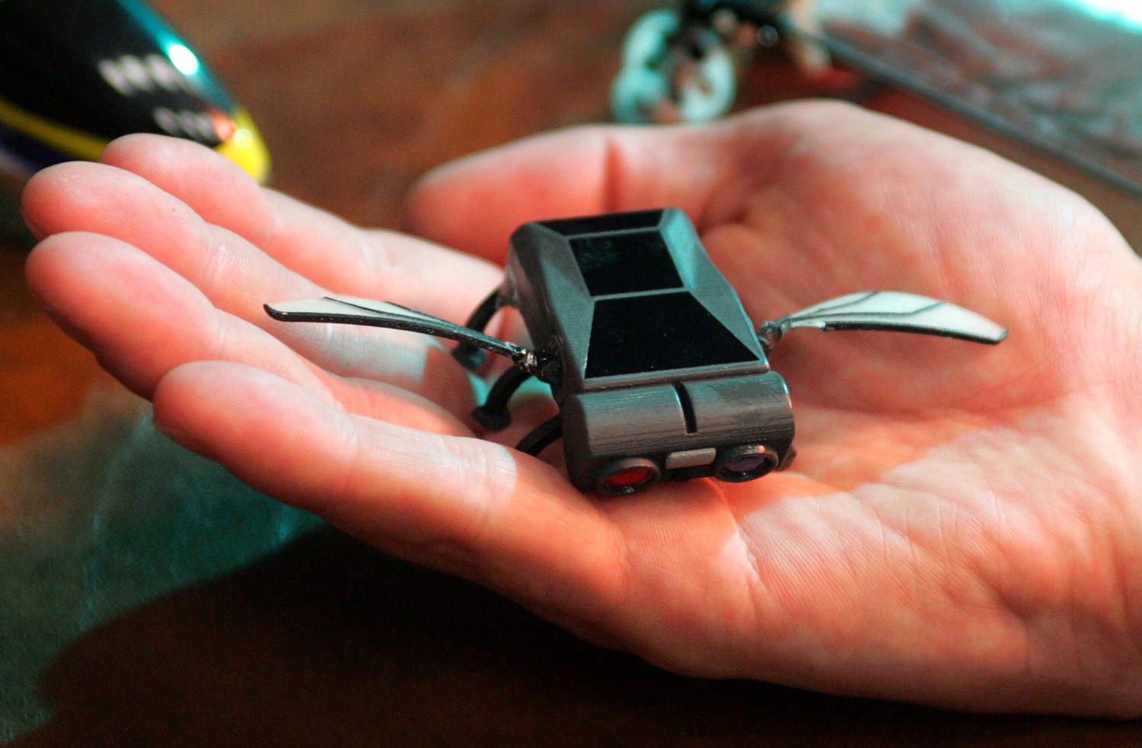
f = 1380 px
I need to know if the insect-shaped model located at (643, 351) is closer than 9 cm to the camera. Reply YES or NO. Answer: NO.
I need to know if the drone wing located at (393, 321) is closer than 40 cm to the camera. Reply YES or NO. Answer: YES.
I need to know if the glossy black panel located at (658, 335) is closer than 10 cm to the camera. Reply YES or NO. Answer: NO.
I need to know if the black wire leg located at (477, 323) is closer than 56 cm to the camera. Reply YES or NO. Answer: YES.
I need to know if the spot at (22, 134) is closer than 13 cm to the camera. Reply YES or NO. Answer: NO.
